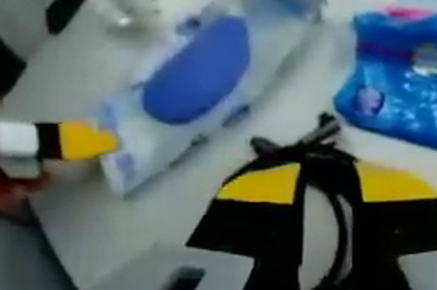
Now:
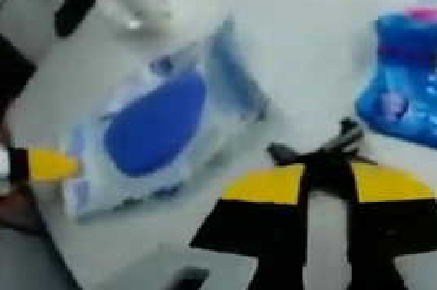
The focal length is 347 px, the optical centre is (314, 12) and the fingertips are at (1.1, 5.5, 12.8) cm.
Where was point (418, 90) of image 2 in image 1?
[394, 86]
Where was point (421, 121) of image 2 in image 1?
[396, 116]
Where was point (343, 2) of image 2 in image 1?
[325, 0]
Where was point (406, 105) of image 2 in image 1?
[383, 100]
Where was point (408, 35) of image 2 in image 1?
[385, 32]
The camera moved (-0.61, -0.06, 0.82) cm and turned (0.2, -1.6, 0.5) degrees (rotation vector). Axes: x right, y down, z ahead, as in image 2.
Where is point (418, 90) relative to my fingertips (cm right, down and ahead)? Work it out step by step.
Same point in image 1: (394, 86)
Lens distortion: too large to triangulate
Depth by eye ≈ 18.8 cm
Right of the camera ≈ 5.9 cm
Down from the camera ≈ 4.4 cm
Offset = (right, down, depth) - fingertips = (5.9, 4.4, 18.8) - (1.1, 5.5, 12.8) = (4.8, -1.1, 6.0) cm
Is that point where the fingertips would close? no
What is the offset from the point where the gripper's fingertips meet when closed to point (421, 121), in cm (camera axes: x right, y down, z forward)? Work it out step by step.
Same point in image 1: (396, 116)
Lens distortion: too large to triangulate
Depth by eye ≈ 17.7 cm
Right of the camera ≈ 5.9 cm
Down from the camera ≈ 6.0 cm
Offset = (right, down, depth) - fingertips = (5.9, 6.0, 17.7) - (1.1, 5.5, 12.8) = (4.8, 0.5, 4.9) cm
Is that point where the fingertips would close? no
